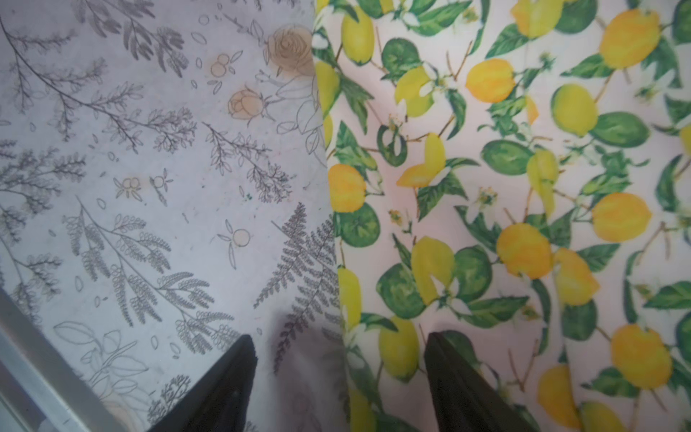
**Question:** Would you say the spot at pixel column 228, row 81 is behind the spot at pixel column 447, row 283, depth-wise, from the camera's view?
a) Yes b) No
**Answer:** a

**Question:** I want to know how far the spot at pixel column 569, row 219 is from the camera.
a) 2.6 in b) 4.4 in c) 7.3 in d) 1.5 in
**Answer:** b

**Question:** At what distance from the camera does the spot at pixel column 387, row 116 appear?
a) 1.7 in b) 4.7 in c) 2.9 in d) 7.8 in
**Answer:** b

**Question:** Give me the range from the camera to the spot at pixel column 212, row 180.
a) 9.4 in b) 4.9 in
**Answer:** b

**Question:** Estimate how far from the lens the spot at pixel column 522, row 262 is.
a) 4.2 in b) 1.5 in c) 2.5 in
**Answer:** a

